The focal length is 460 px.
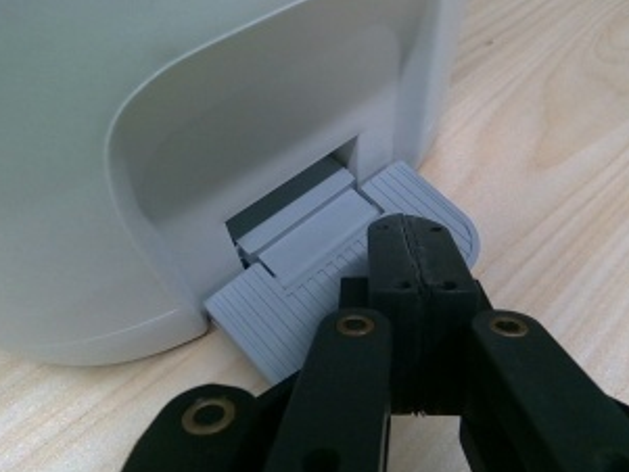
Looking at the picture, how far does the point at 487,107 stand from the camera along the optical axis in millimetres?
165

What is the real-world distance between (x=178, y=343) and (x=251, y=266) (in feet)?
0.085

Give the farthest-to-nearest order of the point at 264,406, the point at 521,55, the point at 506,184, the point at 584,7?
the point at 584,7 → the point at 521,55 → the point at 506,184 → the point at 264,406

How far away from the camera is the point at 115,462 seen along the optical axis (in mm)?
106

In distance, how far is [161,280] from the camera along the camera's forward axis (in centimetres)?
9.2

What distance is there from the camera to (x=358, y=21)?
0.257 ft

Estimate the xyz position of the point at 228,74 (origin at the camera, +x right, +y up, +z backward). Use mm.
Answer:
(-12, 24, -68)

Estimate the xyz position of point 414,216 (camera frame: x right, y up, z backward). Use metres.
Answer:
(0.025, 0.005, -0.113)

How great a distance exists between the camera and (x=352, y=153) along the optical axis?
120mm

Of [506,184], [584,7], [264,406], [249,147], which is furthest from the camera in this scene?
[584,7]

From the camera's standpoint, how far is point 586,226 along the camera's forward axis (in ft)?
0.425

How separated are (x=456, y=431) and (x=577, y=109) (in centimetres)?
12.9

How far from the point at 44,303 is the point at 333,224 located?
0.215 ft

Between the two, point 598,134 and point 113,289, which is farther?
point 598,134

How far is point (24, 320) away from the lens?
90 mm

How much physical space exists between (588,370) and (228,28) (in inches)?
4.27

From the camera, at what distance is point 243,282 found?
0.113m

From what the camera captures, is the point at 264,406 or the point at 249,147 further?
the point at 249,147

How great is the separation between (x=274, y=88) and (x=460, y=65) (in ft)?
0.437

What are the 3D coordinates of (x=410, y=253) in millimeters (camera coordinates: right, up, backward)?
(19, -3, -88)

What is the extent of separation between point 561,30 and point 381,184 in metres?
0.139

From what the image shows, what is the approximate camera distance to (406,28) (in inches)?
3.61
